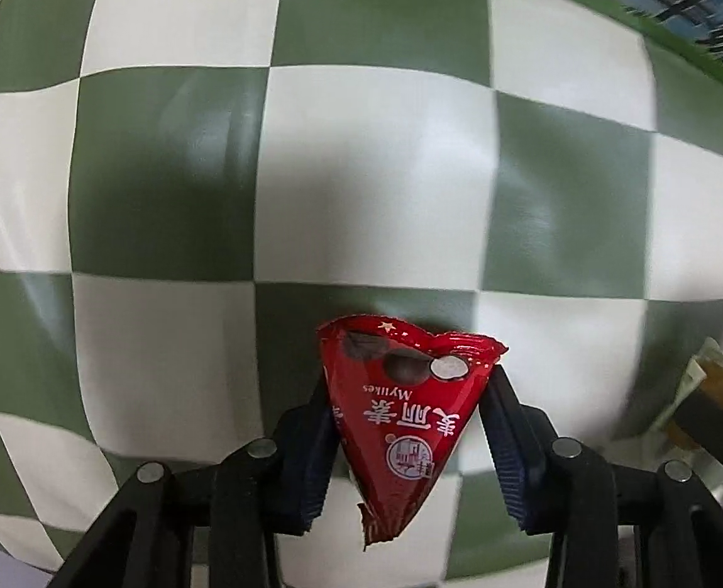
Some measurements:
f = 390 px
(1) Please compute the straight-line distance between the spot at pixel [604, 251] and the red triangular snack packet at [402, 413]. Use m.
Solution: Approx. 0.094 m
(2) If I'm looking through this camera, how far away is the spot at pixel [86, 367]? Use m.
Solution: Approx. 0.116 m
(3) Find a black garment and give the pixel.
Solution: Not in the image
